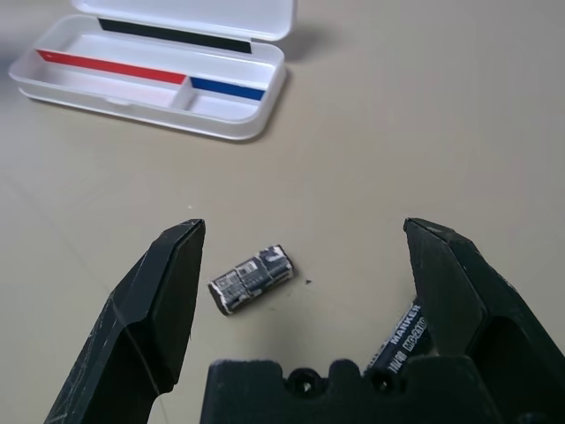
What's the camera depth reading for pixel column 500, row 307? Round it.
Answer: 3in.
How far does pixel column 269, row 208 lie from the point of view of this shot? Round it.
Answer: 8in.
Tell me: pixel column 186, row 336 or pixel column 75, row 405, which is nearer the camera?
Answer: Pixel column 75, row 405.
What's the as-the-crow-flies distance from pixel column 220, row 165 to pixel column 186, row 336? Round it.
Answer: 6in.
